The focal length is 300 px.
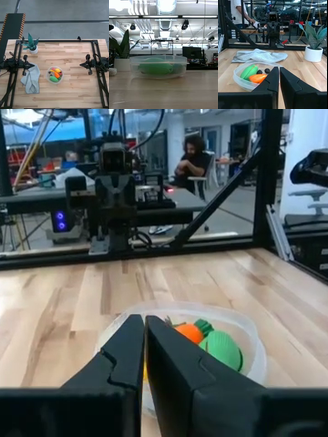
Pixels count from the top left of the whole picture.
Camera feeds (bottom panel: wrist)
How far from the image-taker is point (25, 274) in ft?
2.189

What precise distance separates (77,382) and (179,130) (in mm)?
4603

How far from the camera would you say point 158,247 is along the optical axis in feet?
2.470

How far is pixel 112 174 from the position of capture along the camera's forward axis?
56.5cm

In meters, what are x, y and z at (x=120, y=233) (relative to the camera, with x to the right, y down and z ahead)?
(-0.111, -0.099, 0.737)

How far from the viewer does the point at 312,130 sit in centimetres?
341.5

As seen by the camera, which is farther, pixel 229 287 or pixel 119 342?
pixel 229 287

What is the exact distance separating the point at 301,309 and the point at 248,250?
300mm

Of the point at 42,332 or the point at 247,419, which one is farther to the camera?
the point at 42,332

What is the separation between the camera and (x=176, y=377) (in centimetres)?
6.7

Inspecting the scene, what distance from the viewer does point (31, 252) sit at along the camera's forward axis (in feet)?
2.509

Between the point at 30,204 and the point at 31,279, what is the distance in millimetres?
487

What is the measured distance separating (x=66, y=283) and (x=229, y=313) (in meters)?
0.334

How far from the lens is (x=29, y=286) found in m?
0.602

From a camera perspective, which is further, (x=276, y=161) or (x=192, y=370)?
(x=276, y=161)

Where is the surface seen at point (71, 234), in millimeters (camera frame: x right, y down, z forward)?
(-1046, -437, 3216)

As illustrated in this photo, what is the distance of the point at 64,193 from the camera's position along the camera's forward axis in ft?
3.363
